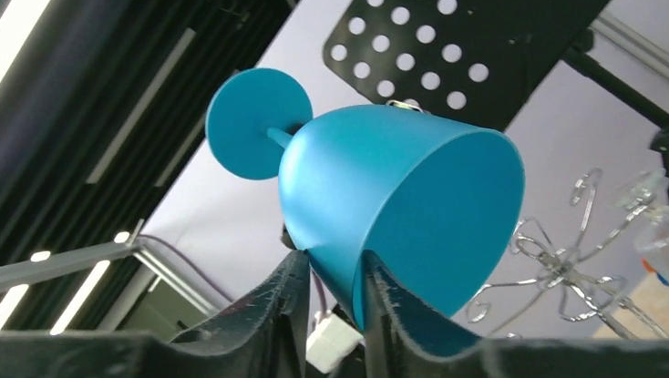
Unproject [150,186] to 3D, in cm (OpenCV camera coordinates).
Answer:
(-138.2, -1.8, 299.6)

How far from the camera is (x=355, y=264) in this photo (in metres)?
0.130

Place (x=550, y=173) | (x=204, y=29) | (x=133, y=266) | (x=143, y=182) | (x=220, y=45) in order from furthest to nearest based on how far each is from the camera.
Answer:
(x=133, y=266) > (x=143, y=182) > (x=220, y=45) > (x=204, y=29) > (x=550, y=173)

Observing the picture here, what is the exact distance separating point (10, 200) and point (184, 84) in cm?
113.3

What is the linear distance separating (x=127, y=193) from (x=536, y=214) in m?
2.718

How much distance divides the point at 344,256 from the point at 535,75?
44.4cm

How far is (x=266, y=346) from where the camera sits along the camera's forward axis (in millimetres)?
63

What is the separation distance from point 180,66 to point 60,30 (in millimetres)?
784

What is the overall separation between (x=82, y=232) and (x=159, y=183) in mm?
626

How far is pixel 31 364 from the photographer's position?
3.2cm

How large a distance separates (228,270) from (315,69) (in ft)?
1.686

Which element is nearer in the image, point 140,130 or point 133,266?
point 140,130

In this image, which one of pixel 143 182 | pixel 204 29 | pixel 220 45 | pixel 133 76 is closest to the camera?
pixel 133 76

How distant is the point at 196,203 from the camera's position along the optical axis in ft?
3.130

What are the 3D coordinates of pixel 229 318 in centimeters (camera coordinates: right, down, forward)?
(-2.2, 2.7, 8.2)

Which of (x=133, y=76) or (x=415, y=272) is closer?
(x=415, y=272)

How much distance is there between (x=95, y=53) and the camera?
185.5 cm

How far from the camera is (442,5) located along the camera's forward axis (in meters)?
0.502

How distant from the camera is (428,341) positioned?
6.9 centimetres

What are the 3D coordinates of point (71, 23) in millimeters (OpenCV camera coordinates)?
(-1092, -688, 1671)

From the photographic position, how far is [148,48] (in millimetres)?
2105

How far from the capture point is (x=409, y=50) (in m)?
0.522
